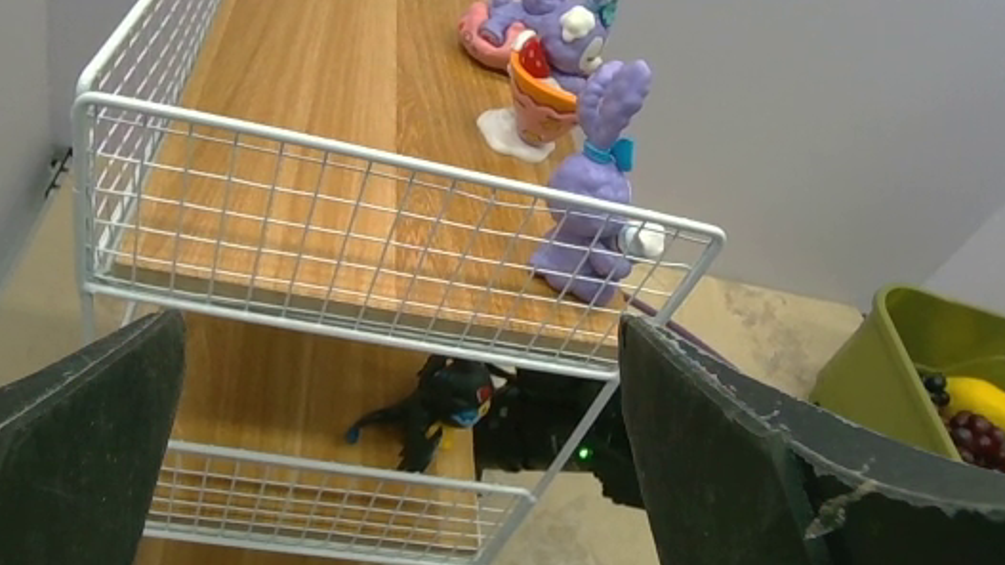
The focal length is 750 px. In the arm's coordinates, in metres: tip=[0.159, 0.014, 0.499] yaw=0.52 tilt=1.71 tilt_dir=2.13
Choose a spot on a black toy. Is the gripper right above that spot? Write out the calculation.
Black toy: at (454, 392)
Spot straight below the gripper: (320, 520)
Offset right in the picture ≈ 0.078 m
Offset up in the picture ≈ 0.138 m
Picture right, in the arm's axes = (cos(yaw), sin(yaw)) = (cos(0.52), sin(0.52)) = (0.868, 0.497)
Picture up, in the arm's axes = (-sin(yaw), cos(yaw)) = (-0.497, 0.868)
Move = offset right × picture right + offset up × picture up = 0.078 × (0.868, 0.497) + 0.138 × (-0.497, 0.868) = (-0.001, 0.159) m
Goal = tip + move = (0.159, 0.014) + (-0.001, 0.159) = (0.158, 0.173) m
Length of the move = √((-0.001)² + 0.159²) = 0.159 m
Lined up (within 0.02 m)? 0.159 ≥ 0.02, so no
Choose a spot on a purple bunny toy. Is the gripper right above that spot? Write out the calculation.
Purple bunny toy: at (573, 29)
Spot straight below the gripper: (320, 520)
Offset right in the picture ≈ 0.071 m
Offset up in the picture ≈ 0.186 m
Picture right, in the arm's axes = (cos(yaw), sin(yaw)) = (cos(0.52), sin(0.52)) = (0.868, 0.497)
Picture up, in the arm's axes = (-sin(yaw), cos(yaw)) = (-0.497, 0.868)
Move = offset right × picture right + offset up × picture up = 0.071 × (0.868, 0.497) + 0.186 × (-0.497, 0.868) = (-0.031, 0.197) m
Goal = tip + move = (0.159, 0.014) + (-0.031, 0.197) = (0.128, 0.211) m
Length of the move = √((-0.031)² + 0.197²) = 0.199 m
Lined up (within 0.02 m)? 0.199 ≥ 0.02, so no
